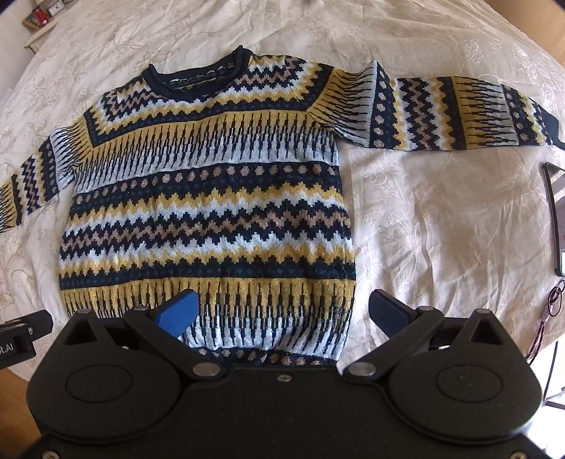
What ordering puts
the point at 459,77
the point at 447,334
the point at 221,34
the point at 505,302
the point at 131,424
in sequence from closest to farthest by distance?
the point at 131,424 < the point at 447,334 < the point at 505,302 < the point at 459,77 < the point at 221,34

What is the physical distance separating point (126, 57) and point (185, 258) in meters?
0.44

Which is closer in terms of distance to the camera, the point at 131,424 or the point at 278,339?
the point at 131,424

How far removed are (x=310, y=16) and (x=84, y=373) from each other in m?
0.57

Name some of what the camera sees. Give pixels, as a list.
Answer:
- thin red-and-black cord [548,313]

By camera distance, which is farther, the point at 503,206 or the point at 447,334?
the point at 503,206

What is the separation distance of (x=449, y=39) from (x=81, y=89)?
0.69 m

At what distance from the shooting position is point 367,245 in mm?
274

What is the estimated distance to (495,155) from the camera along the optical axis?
9.96 inches

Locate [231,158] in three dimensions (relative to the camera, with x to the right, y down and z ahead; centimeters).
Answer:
(-6.5, -8.7, 30.2)

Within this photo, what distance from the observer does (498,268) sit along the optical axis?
23.3 cm

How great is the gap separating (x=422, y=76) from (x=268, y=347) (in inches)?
16.63

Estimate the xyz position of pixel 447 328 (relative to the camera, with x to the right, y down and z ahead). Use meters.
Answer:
(0.056, 0.034, 0.075)

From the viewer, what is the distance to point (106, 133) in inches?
12.81

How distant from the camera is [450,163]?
0.28m

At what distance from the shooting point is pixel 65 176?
1.009ft

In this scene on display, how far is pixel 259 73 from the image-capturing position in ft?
1.12

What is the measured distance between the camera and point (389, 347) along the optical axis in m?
0.07
